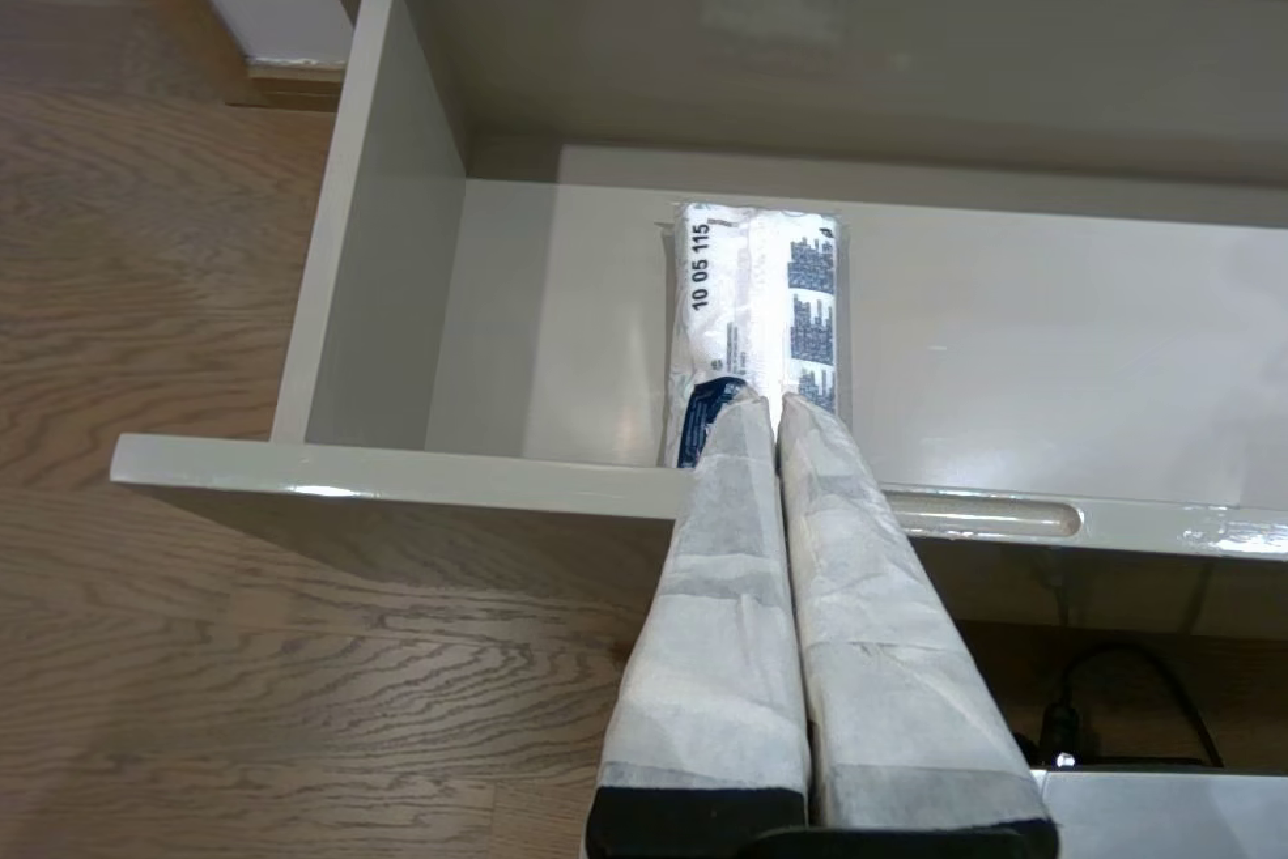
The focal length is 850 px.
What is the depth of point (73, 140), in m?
1.07
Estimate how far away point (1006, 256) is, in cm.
56.8
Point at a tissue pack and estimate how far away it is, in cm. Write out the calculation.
Pixel: (753, 314)
Endpoints: (674, 333), (837, 342)
Size in pixels = √((837 − 674)² + (342 − 333)²) = 163 px
Physical size ≈ 9.8 cm
Distance = focal length × physical size / size in pixels = 850 × 9.8 / 163 = 51.1 cm
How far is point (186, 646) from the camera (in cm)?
89.0
